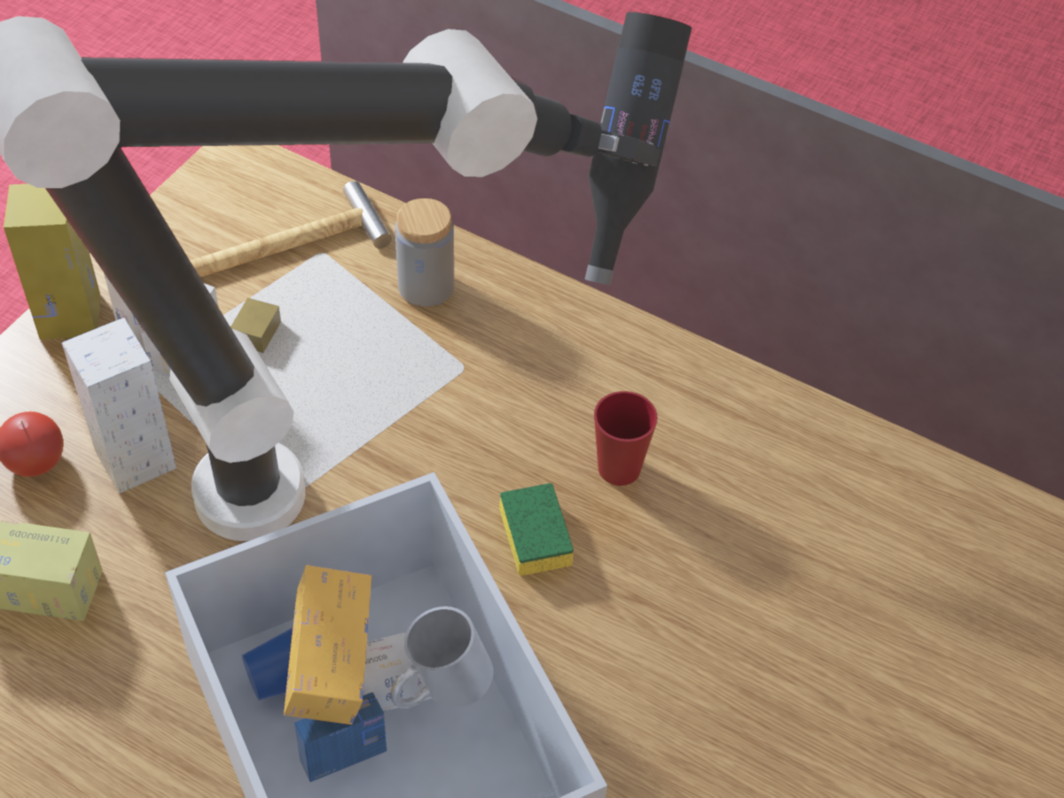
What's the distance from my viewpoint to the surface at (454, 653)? 1.7 m.
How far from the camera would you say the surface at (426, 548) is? 1.8 m.
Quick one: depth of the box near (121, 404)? 1.8 m.
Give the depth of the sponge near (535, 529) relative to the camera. 1.9 m.
